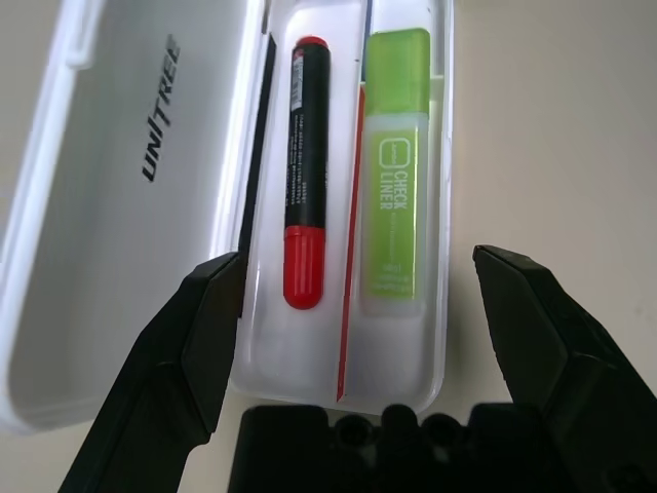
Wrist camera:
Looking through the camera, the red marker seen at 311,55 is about 19 centimeters away.
